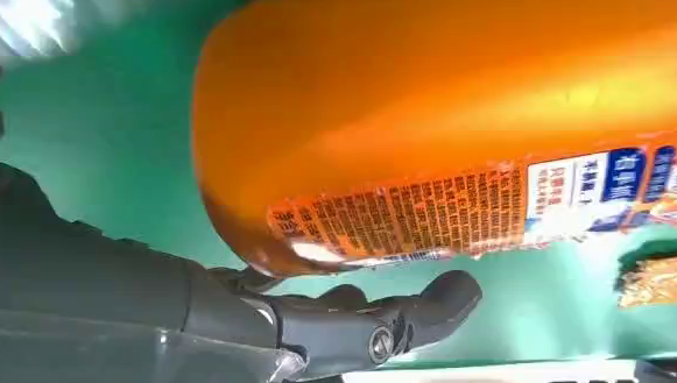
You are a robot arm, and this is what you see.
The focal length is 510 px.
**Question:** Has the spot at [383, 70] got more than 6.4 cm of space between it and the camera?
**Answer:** yes

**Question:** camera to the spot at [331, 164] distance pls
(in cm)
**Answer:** approx. 11.7 cm

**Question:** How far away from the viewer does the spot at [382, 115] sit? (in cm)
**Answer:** approx. 11.2 cm

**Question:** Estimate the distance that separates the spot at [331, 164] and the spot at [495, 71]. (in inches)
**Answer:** approx. 1.7 in

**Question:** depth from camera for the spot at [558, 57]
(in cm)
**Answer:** approx. 10.6 cm

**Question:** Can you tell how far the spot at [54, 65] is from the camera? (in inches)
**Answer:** approx. 6.9 in

